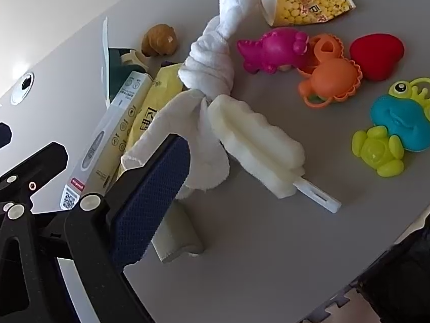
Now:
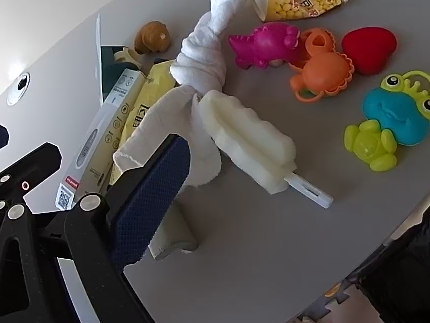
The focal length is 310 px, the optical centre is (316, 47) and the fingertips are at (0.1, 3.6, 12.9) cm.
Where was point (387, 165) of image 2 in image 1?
[394, 170]
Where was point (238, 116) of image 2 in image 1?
[247, 121]
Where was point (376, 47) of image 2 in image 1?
[384, 54]
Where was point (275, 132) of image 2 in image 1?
[284, 138]
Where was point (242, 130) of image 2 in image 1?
[251, 135]
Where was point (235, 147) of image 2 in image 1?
[244, 151]
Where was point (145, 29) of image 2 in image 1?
[152, 32]
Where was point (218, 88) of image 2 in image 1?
[227, 93]
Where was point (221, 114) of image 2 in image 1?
[230, 118]
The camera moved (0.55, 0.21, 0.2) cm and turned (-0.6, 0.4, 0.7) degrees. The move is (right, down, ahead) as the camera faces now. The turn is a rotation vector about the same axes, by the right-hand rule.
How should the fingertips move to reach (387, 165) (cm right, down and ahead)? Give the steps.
Match in image 1: (394, 170)
Lens distortion: too large to triangulate
Estimated depth ≈ 20.4 cm
Right of the camera ≈ 5.0 cm
Down from the camera ≈ 8.3 cm
Offset = (right, down, depth) - fingertips = (5.0, 8.3, 20.4) - (0.1, 3.6, 12.9) = (4.9, 4.7, 7.5) cm
Would the fingertips close on that exact spot? no
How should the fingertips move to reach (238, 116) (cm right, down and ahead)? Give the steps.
Match in image 1: (247, 121)
Lens distortion: small
Without the rotation = (247, 121) rotated by (0.6, -0.4, -0.7) degrees = (246, 119)
Parallax in x = 246 - 238 = 8 px, too small to triangulate
Estimated depth ≈ 20.7 cm
Right of the camera ≈ -5.4 cm
Down from the camera ≈ 4.8 cm
Offset = (right, down, depth) - fingertips = (-5.4, 4.8, 20.7) - (0.1, 3.6, 12.9) = (-5.5, 1.2, 7.8) cm
Would the fingertips close on that exact spot? no
